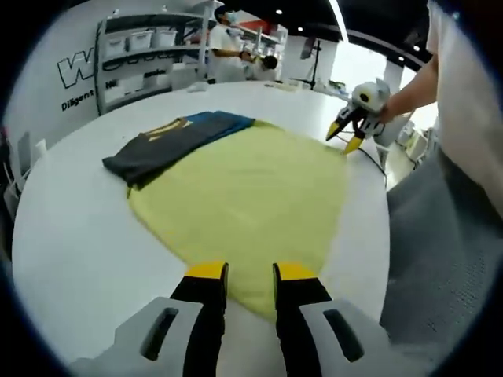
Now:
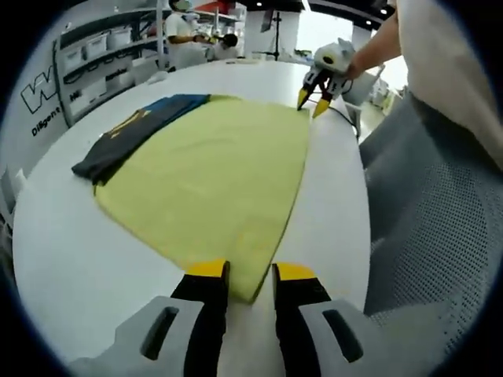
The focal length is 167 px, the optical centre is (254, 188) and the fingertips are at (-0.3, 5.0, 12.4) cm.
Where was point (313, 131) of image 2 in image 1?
[346, 172]
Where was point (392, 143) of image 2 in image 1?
[415, 194]
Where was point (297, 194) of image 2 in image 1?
[331, 235]
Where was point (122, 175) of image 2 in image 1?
[161, 184]
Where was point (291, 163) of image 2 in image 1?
[327, 204]
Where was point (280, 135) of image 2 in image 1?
[318, 173]
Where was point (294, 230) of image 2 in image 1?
[327, 269]
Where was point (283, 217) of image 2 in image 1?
[319, 256]
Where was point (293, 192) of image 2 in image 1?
[329, 234]
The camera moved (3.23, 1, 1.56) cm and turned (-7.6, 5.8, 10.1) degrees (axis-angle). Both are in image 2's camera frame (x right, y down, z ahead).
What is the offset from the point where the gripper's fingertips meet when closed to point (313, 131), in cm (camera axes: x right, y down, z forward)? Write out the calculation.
In image 1: (346, 172)
Lens distortion: too large to triangulate
Estimated depth ≈ 27.8 cm
Right of the camera ≈ 10.7 cm
Down from the camera ≈ -10.3 cm
Offset = (right, down, depth) - fingertips = (10.7, -10.3, 27.8) - (-0.3, 5.0, 12.4) = (11.0, -15.3, 15.4) cm
Would closing now pinch that exact spot? no
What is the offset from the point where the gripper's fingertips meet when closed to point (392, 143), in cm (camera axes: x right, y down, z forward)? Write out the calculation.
In image 1: (415, 194)
Lens distortion: too large to triangulate
Estimated depth ≈ 18.1 cm
Right of the camera ≈ 20.7 cm
Down from the camera ≈ -6.8 cm
Offset = (right, down, depth) - fingertips = (20.7, -6.8, 18.1) - (-0.3, 5.0, 12.4) = (21.0, -11.8, 5.7) cm
Would closing now pinch that exact spot? no
